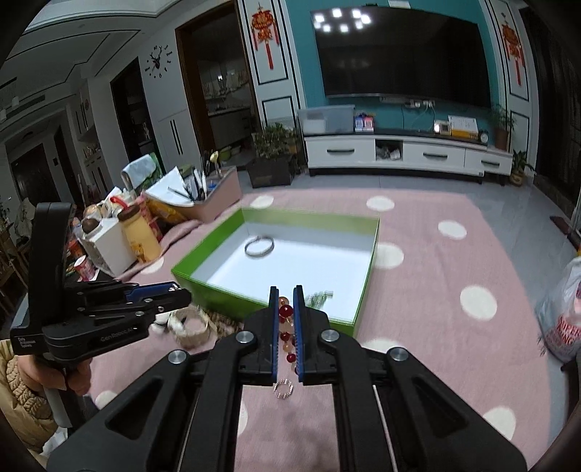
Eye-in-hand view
> I need to know: is pixel (x=270, y=264) nearer the camera than pixel (x=427, y=150) is?
Yep
> As seen in the photo, which lies farther from the camera: pixel (x=212, y=159) or pixel (x=269, y=185)?
Pixel (x=269, y=185)
> Of pixel (x=410, y=141) and pixel (x=313, y=152), is the latter farther from the camera?
Yep
> What's the camera depth reading for pixel (x=192, y=68)? Round it.
204 centimetres
